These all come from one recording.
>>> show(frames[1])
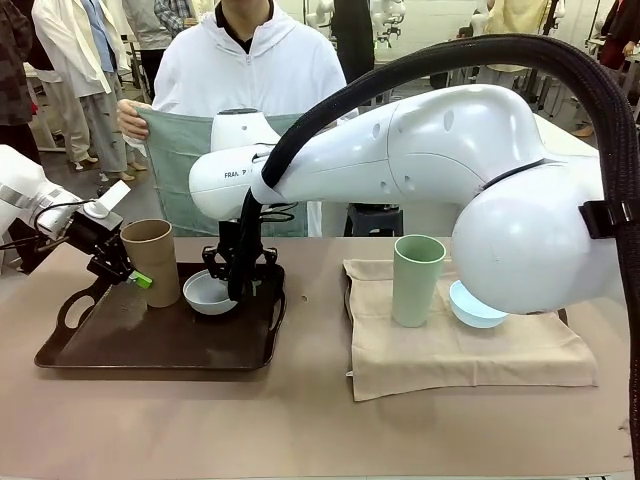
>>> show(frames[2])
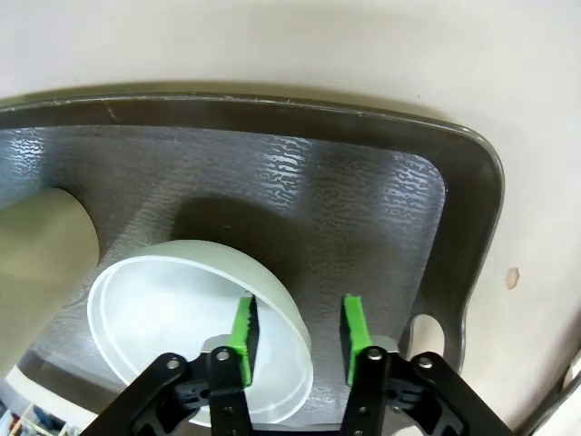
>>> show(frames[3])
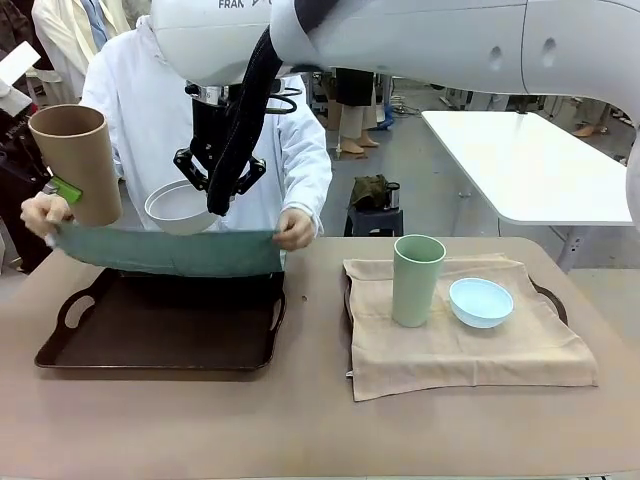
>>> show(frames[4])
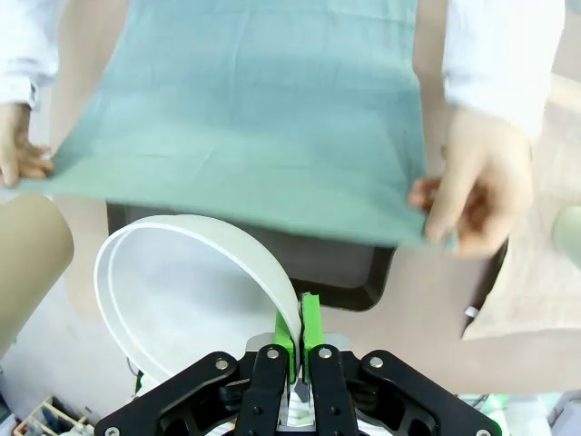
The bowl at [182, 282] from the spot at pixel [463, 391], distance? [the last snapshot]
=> The distance is about 48.9 centimeters.
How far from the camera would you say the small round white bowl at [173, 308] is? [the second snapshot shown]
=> 17.4 centimeters or so.
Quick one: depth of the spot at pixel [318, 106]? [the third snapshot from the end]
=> I'd say 11.9 centimeters.
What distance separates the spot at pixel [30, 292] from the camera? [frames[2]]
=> 12.3 centimeters from the camera.
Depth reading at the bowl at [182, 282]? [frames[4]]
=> It's 16.7 centimeters away.
